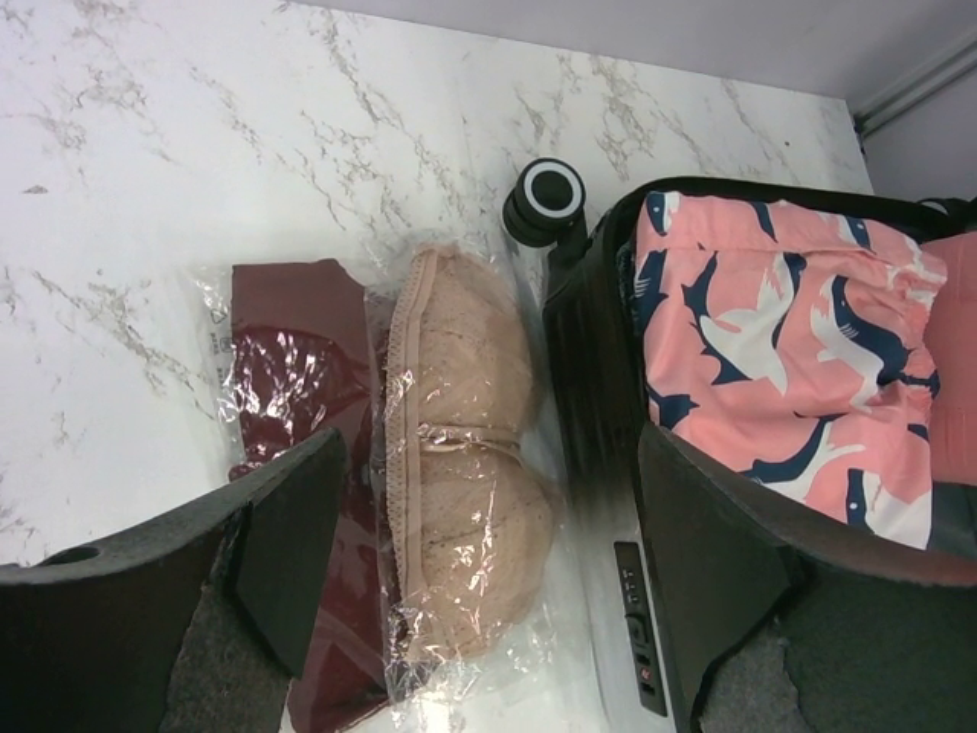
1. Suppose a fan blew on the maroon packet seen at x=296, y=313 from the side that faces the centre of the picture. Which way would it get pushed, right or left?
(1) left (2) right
1
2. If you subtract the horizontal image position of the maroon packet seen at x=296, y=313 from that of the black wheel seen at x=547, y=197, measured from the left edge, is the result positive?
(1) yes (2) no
1
